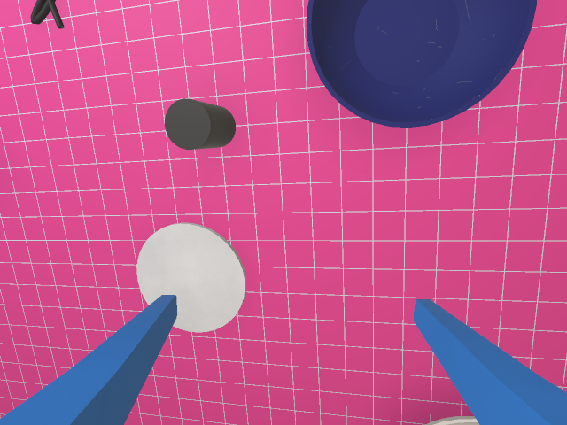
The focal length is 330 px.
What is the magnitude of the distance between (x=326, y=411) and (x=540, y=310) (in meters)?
0.20

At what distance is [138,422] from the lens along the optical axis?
0.35m

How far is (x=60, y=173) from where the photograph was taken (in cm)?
30.3

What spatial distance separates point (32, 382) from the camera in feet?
1.21

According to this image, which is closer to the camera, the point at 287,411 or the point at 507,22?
the point at 507,22

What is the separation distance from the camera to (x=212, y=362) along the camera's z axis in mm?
316

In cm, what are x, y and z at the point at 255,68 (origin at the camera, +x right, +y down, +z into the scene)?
(-2.1, -10.8, 25.0)

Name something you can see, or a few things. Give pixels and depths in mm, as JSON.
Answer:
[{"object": "coaster", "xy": [193, 275], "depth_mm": 295}, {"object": "cylinder", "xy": [198, 125], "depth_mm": 217}, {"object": "bowl", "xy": [415, 54], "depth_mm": 224}]

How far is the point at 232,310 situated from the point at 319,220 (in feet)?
0.37

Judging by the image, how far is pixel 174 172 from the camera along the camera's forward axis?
281 millimetres

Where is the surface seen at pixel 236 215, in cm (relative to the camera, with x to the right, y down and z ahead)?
(-3.9, 0.3, 27.8)

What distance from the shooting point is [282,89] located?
250 millimetres

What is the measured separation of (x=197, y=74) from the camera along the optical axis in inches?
10.21

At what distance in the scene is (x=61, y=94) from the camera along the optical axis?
28.6 cm

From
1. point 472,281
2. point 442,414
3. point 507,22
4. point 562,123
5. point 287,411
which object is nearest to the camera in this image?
point 507,22

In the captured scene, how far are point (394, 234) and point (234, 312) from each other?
6.01 inches

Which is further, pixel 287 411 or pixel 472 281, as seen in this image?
pixel 287 411

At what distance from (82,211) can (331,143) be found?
23.4cm
